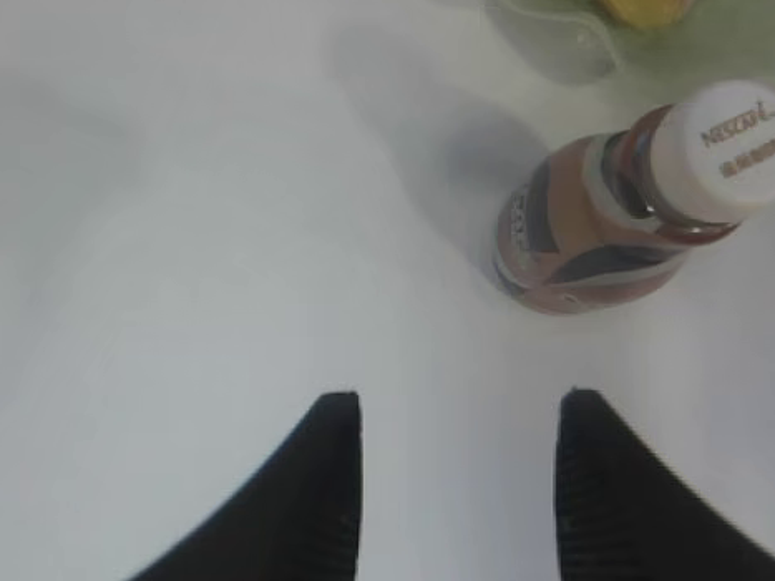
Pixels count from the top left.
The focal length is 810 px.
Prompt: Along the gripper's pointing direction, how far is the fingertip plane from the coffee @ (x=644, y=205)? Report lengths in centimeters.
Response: Around 10 cm to go.

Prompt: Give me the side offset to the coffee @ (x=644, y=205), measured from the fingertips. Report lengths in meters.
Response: Approximately 0.05 m to the right.

